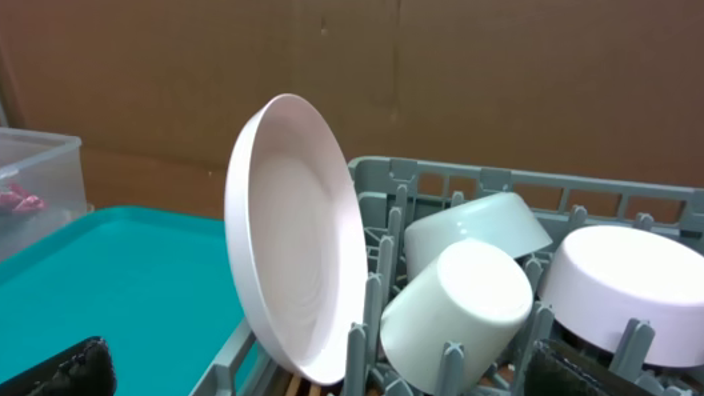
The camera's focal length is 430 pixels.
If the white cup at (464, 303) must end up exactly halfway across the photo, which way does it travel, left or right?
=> left
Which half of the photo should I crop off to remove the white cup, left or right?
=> right
